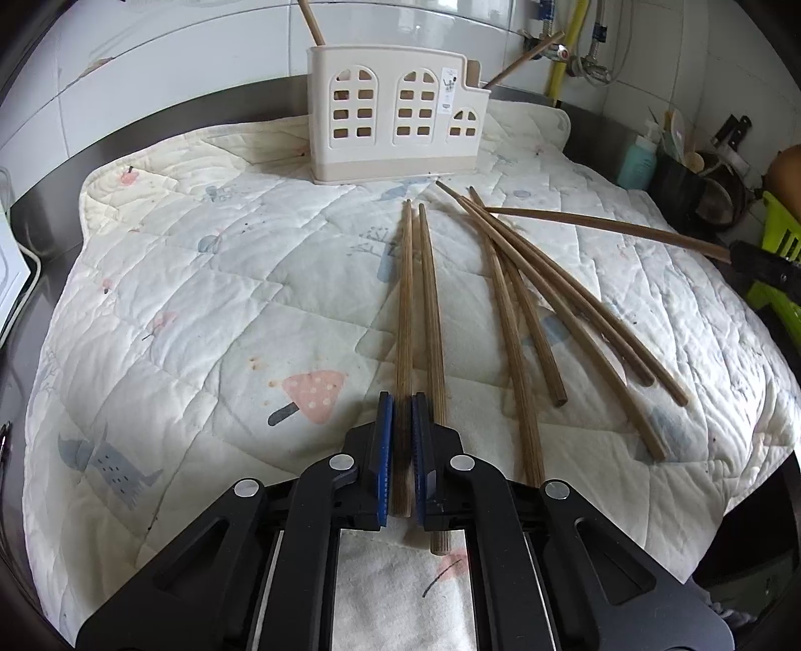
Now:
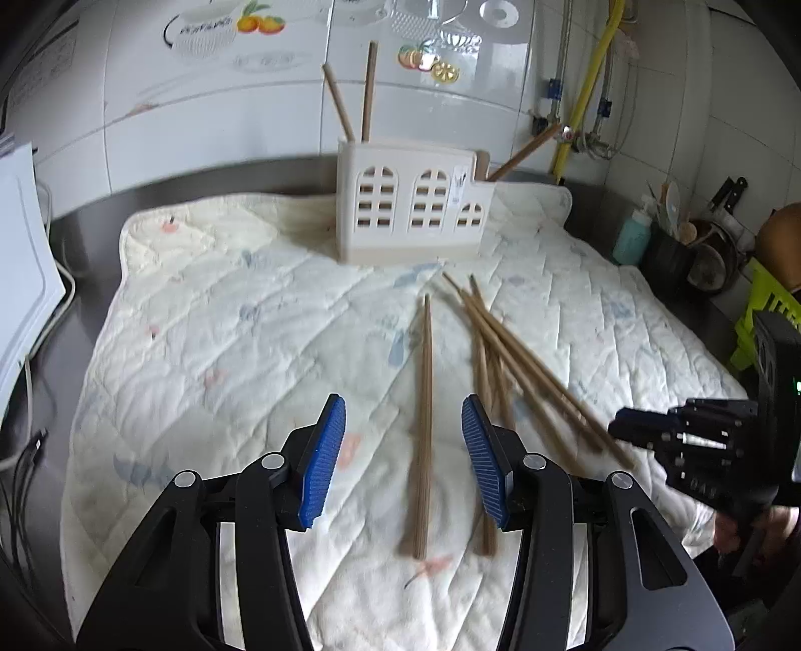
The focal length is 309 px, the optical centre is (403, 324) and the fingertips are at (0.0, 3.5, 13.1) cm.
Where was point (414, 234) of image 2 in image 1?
[401, 143]
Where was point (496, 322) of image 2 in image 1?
[508, 229]
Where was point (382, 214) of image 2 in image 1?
[361, 123]
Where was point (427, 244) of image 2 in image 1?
[417, 156]
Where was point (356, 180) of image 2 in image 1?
[329, 85]
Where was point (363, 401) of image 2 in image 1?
[345, 327]
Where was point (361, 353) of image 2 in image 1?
[342, 270]
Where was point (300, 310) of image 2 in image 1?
[267, 232]
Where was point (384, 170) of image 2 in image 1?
[361, 72]
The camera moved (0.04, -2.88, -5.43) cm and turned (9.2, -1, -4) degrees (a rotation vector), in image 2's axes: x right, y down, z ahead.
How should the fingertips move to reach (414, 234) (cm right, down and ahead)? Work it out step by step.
In image 1: (401, 143)
Lens distortion: too large to triangulate
Depth by eye ≈ 34.9 cm
Right of the camera ≈ 1.3 cm
Down from the camera ≈ -10.5 cm
Offset = (right, down, depth) − fingertips = (1.3, -10.5, 34.9) − (0.0, 3.5, 13.1) = (1.3, -14.0, 21.8) cm
Would closing now pinch that exact spot? no
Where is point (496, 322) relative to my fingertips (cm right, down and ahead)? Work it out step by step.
In image 1: (508, 229)
Lens distortion: too large to triangulate
Depth by eye ≈ 28.2 cm
Right of the camera ≈ 8.8 cm
Down from the camera ≈ -0.2 cm
Offset = (right, down, depth) − fingertips = (8.8, -0.2, 28.2) − (0.0, 3.5, 13.1) = (8.8, -3.7, 15.1) cm
Would closing now pinch that exact spot? no
